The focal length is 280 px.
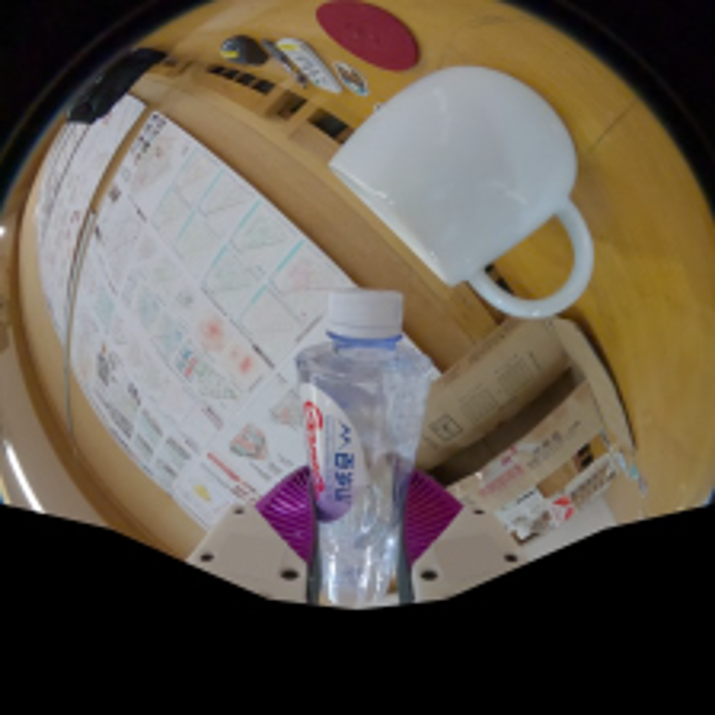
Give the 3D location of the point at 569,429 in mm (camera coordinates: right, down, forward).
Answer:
(292, 100, 290)

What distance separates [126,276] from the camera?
0.529 m

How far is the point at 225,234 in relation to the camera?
0.467m

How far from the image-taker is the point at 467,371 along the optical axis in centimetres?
34.1

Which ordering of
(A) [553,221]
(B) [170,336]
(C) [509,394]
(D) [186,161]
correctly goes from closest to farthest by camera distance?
(A) [553,221] < (C) [509,394] < (D) [186,161] < (B) [170,336]

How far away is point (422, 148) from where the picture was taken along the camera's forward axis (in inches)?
2.89

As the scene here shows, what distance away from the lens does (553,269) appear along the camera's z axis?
0.664ft

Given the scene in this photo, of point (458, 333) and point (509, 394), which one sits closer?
point (509, 394)

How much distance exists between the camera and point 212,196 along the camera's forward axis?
0.439 metres

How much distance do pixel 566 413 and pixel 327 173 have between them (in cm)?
53.0

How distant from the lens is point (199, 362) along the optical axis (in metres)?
0.585

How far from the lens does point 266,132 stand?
0.391 metres

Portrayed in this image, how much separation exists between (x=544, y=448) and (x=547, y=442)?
0.011 metres

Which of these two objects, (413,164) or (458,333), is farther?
(458,333)

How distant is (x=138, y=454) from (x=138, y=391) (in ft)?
1.321

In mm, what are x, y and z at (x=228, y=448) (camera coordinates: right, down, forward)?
(-354, 251, 675)

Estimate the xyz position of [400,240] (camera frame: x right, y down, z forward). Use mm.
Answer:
(74, -199, 450)

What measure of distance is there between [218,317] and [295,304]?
182 millimetres

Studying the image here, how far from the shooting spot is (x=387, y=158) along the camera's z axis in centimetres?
7.7

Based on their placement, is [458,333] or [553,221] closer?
[553,221]

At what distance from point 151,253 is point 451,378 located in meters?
0.698

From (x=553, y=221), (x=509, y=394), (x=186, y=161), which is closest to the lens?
(x=553, y=221)

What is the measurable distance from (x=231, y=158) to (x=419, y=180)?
22.16 inches
